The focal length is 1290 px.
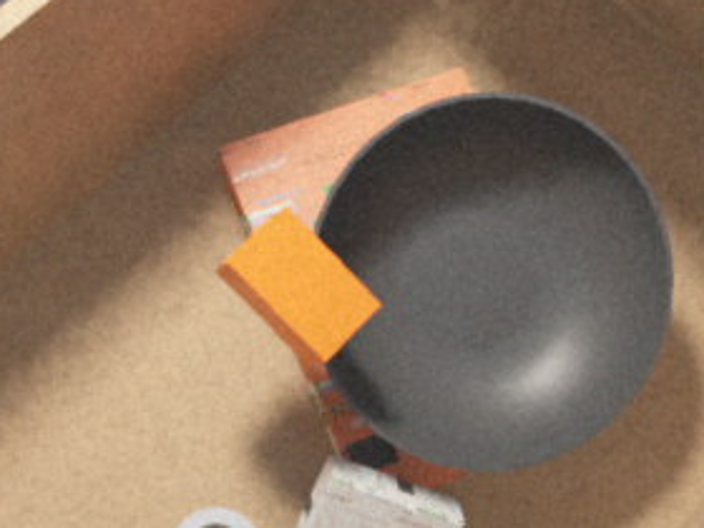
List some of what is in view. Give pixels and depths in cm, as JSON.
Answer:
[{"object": "block", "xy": [297, 287], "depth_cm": 61.5}]

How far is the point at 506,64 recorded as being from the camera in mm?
813

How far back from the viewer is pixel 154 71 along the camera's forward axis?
0.705 meters

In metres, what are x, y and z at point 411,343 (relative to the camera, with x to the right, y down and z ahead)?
(0.033, 0.044, 0.712)

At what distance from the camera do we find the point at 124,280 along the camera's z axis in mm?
751

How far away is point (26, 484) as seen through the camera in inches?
28.09

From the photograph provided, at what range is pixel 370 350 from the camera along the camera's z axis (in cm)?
69.9

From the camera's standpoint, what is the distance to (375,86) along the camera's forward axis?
80.1cm

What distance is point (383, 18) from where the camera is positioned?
0.814 meters

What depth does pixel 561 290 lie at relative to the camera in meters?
0.724
